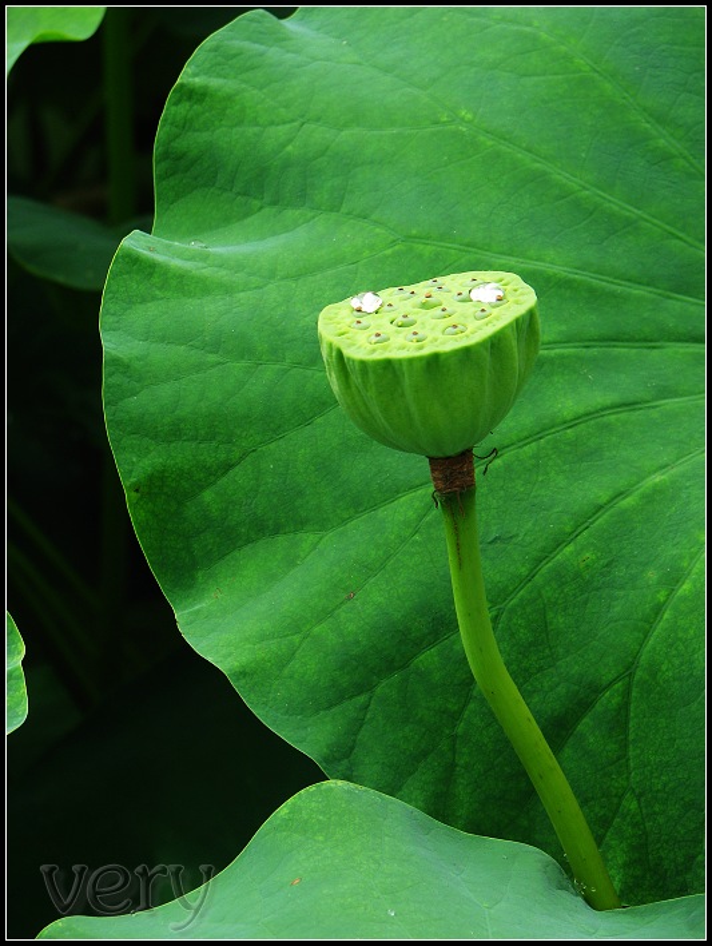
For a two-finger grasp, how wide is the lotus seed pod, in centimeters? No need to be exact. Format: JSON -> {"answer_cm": 8}
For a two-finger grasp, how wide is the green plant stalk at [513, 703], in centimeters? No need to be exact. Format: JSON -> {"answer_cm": 1}
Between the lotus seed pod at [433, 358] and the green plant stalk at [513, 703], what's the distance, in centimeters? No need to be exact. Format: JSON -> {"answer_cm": 15}
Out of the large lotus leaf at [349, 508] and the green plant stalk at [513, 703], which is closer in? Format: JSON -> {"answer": "green plant stalk"}
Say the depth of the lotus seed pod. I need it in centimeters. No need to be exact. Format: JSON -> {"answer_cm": 58}
